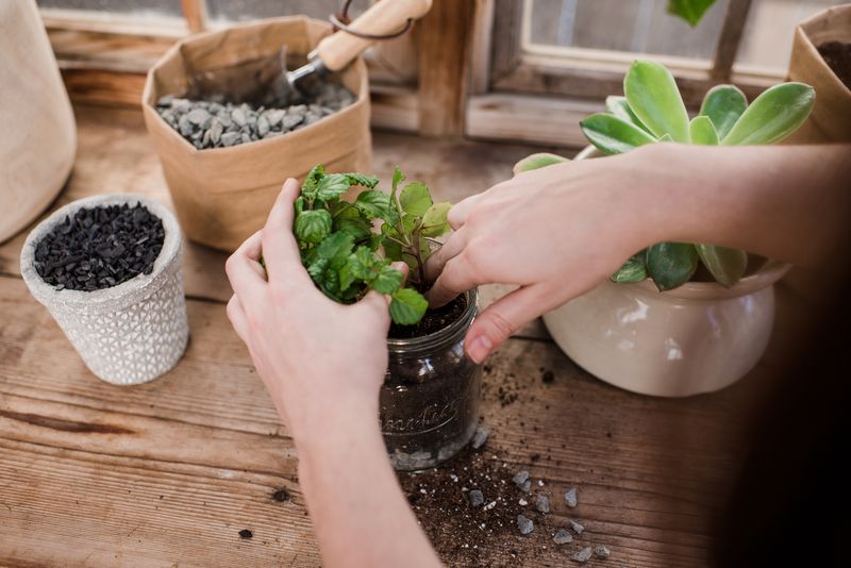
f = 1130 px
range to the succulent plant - 81.0 cm
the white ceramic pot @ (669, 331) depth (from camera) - 84.2 cm
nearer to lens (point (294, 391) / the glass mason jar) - Point (294, 391)
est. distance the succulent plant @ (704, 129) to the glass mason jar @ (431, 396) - 27.4 cm
